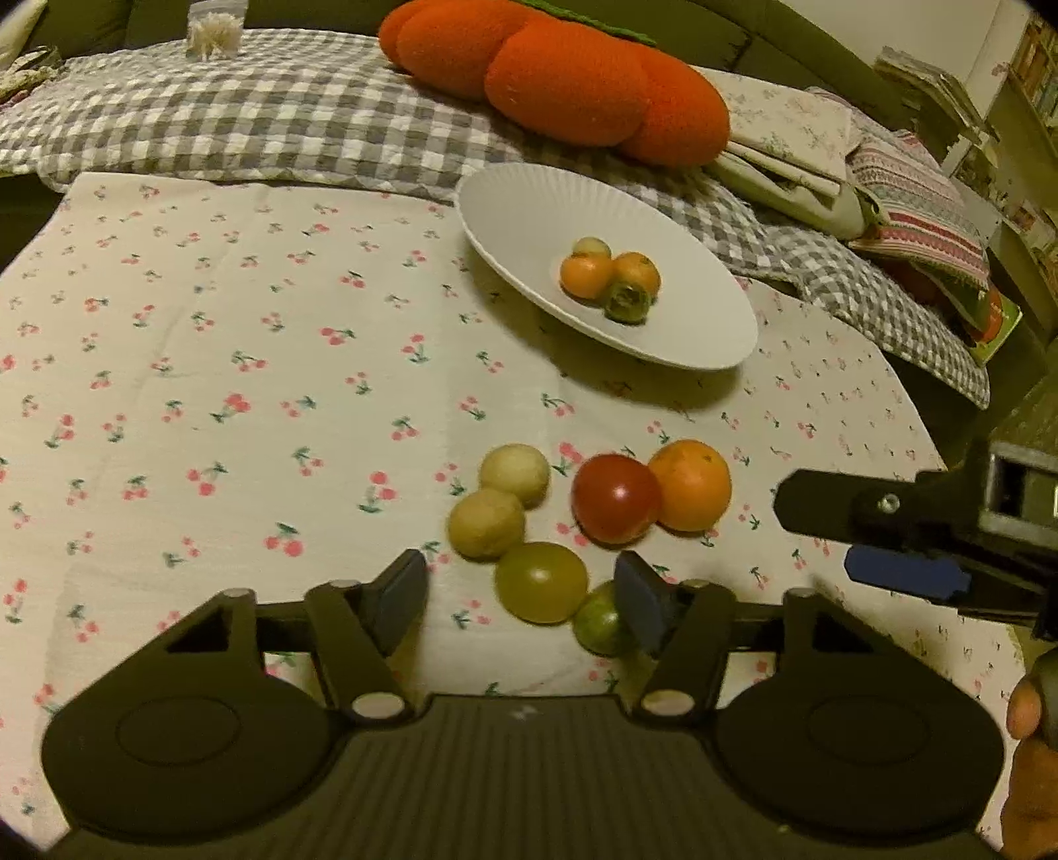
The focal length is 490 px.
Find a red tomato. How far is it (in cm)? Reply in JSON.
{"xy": [614, 497], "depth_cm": 18.4}
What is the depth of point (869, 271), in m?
0.502
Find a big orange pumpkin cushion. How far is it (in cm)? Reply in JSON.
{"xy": [563, 79], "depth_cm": 28.3}
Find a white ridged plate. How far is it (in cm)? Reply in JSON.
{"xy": [502, 198], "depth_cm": 29.3}
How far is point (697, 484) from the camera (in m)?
0.196
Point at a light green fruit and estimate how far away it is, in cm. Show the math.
Position in the image: (541, 583)
Edge pixels: (494, 584), (588, 584)
Size in the image = 588 - 494 = 94 px
Real size ≈ 3.2 cm
Distance = focal length × real size / size in the image = 490 × 3.2 / 94 = 16.7 cm
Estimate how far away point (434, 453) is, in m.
0.198
